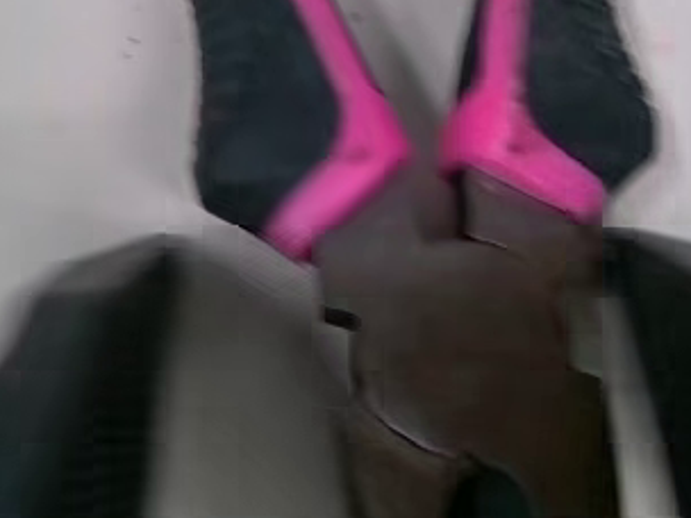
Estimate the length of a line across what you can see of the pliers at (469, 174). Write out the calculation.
Actual size: about 4.9 cm
Edges: (207, 208), (651, 151)
Size in pixels = sqrt((651 - 207)^2 + (208 - 151)^2) = 448 px
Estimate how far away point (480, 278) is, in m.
0.090
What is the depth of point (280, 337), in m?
0.094
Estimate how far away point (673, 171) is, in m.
0.101
